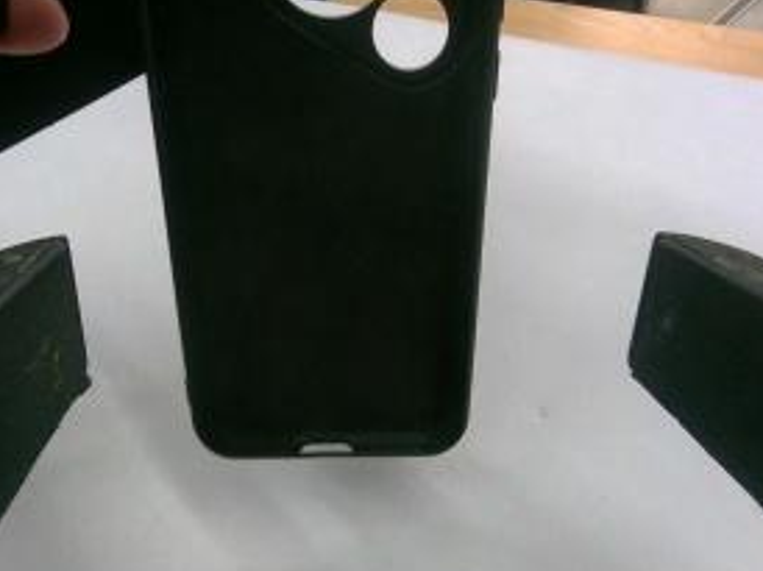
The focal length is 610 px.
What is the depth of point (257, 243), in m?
0.153
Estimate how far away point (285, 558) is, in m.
0.194
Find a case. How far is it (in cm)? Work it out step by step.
Position in the image: (324, 218)
Endpoints: (165, 197), (485, 197)
Size in the image = 485 − 165 = 320 px
True size ≈ 7.9 cm
Depth = focal length × true size ÷ size in the image = 610 × 7.9 ÷ 320 = 15.1 cm
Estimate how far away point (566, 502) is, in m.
0.188
